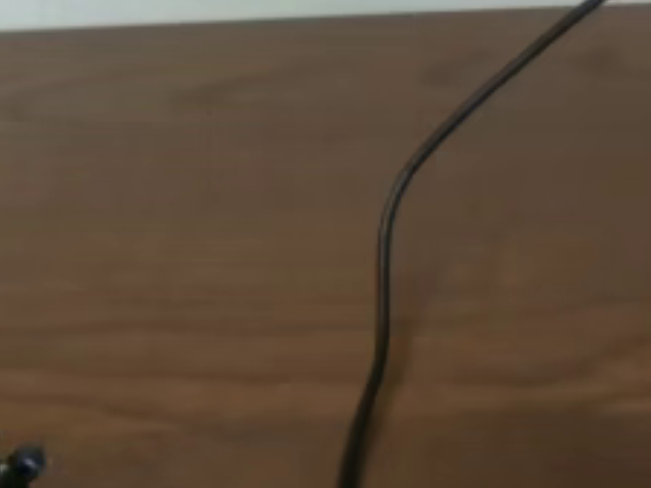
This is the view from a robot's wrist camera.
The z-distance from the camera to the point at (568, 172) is 43.8 centimetres.
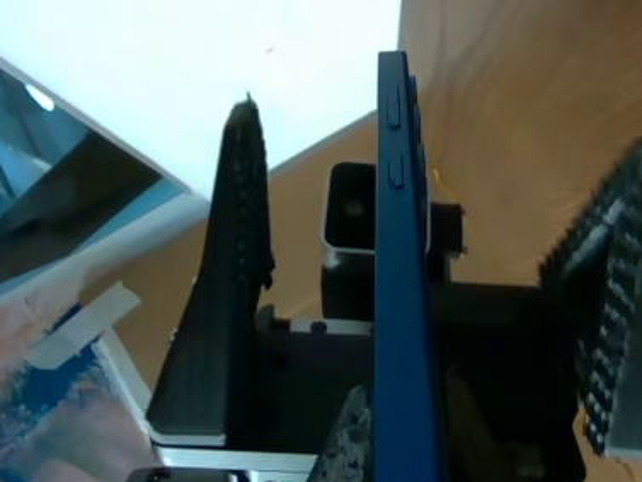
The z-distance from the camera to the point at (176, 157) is 72.2 centimetres.
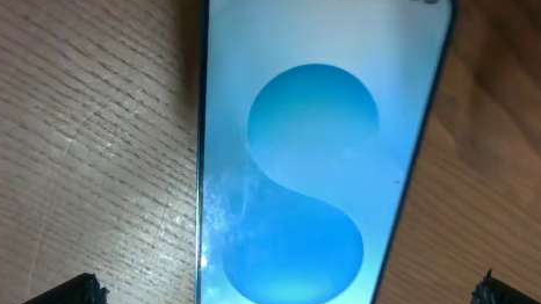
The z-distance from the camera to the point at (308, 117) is 12.2 centimetres.
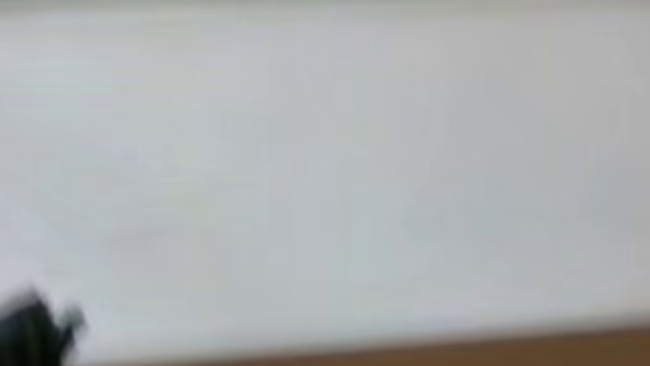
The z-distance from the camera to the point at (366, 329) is 67.1 centimetres.
